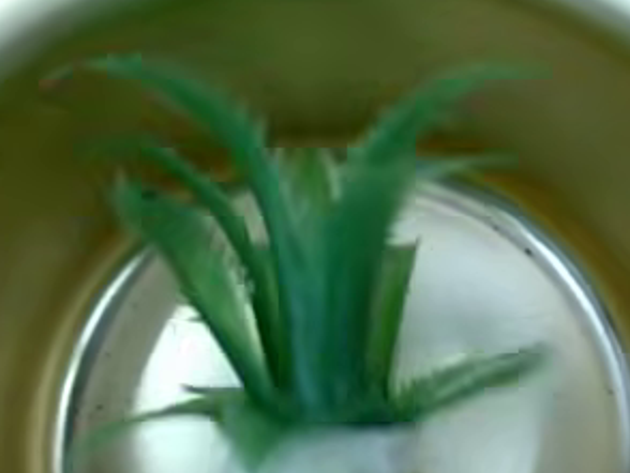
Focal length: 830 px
Estimate how far from the lens the point at <583, 465> is. (in inches) Round it. Answer: That's 6 inches.
What is the Euclidean distance between the point at <549, 454> and the point at <416, 80>, in inches? Round it. Answer: That's roughly 3 inches.
what's the gap in depth from the point at <16, 31> to the point at <416, 80>
(in inches) Round it. Answer: Roughly 1 inch.
For the log: distance between the point at <566, 33> and the point at <7, 362>, in inches? Round it. Answer: Best guess: 4 inches.
Which is closest to the camera between the point at <566, 33> and the point at <18, 253>? Answer: The nearer one is the point at <566, 33>.
